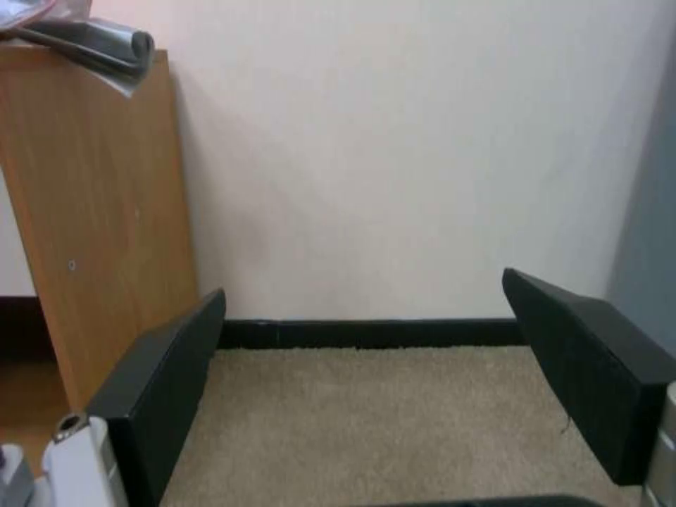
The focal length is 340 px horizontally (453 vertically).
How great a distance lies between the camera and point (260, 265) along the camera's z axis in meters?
0.689

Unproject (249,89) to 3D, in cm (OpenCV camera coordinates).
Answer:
(-14.9, -21.1, 58.0)

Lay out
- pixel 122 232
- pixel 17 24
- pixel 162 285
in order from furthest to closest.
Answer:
pixel 162 285 → pixel 122 232 → pixel 17 24

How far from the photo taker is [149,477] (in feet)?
0.274

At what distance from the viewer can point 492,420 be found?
2.049 feet

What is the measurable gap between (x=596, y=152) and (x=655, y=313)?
232 millimetres

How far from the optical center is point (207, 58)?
56.3cm

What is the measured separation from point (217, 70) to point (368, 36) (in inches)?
9.98

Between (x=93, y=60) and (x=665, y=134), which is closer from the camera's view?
(x=93, y=60)

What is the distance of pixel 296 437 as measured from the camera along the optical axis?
58.9 centimetres

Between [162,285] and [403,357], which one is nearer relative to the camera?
[162,285]

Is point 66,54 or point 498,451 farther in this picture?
point 498,451

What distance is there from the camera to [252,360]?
722 mm

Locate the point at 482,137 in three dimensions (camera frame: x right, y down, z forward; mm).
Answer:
(261, -159, 613)

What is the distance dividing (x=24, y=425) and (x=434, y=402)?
25.91 inches

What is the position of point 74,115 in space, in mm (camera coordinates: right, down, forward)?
(-272, -109, 351)

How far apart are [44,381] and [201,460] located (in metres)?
0.274

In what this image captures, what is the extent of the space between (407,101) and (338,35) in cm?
14.2

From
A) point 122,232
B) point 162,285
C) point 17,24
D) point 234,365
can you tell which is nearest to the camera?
point 17,24

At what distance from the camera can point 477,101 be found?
23.32 inches

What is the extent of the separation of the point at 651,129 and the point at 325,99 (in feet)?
1.887

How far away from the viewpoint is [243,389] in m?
0.664

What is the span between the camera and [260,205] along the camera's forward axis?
64.8 cm
